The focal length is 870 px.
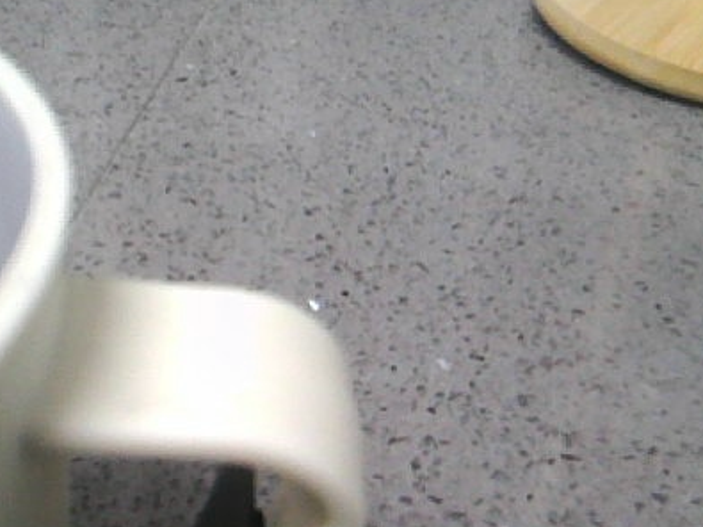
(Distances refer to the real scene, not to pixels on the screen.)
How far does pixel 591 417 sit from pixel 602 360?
1.7 cm

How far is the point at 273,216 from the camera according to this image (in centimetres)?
21.1

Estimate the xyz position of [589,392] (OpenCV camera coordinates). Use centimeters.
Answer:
(4.6, 2.5, 17.4)

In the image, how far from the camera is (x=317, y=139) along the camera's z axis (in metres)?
0.241

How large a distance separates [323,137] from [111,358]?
0.583 feet

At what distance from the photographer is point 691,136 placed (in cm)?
26.0

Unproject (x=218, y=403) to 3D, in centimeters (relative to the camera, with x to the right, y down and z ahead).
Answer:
(-1.1, 1.1, 6.9)

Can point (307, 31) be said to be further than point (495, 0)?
No

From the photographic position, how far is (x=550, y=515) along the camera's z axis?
15.0 centimetres

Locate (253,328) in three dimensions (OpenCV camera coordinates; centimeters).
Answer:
(-0.9, 0.6, 7.6)

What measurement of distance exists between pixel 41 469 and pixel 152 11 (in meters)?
0.255

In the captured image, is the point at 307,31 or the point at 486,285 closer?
the point at 486,285

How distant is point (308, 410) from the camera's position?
0.235 feet

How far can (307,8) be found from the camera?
1.023 ft

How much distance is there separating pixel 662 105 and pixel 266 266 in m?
0.145

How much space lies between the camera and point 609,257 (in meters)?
0.210

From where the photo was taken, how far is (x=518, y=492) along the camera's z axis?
15.3 centimetres

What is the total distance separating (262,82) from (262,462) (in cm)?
21.1

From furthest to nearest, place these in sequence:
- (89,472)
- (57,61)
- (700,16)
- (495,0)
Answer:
1. (495,0)
2. (700,16)
3. (57,61)
4. (89,472)

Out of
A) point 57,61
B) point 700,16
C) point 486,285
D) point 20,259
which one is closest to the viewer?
point 20,259

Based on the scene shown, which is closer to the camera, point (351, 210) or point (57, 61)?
point (351, 210)

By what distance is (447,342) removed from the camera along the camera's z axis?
18.1 centimetres

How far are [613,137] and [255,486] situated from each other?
0.185 meters
